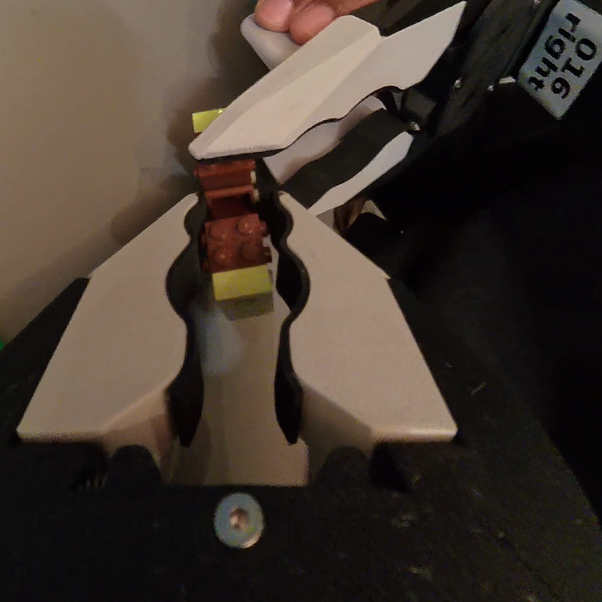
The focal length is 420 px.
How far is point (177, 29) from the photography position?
0.15 meters

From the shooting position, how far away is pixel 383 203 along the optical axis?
1.351 feet

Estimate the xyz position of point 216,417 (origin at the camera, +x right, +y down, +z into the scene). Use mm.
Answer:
(-33, 42, 160)

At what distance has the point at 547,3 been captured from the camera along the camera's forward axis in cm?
16.7

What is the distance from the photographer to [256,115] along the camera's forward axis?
111 mm

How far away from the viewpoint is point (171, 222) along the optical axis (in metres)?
0.11

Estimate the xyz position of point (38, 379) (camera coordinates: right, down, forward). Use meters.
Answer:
(-0.046, 0.013, 0.069)

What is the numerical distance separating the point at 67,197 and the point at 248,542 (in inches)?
4.06

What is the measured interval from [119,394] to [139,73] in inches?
4.86

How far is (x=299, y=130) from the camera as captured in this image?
119mm

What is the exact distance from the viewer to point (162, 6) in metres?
0.15

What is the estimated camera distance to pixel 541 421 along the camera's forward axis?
24.3 cm

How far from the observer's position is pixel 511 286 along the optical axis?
0.27 metres

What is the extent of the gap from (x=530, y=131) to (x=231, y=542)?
0.35m

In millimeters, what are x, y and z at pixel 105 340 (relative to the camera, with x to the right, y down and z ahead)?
(-38, 7, 77)

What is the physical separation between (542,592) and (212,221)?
106 mm
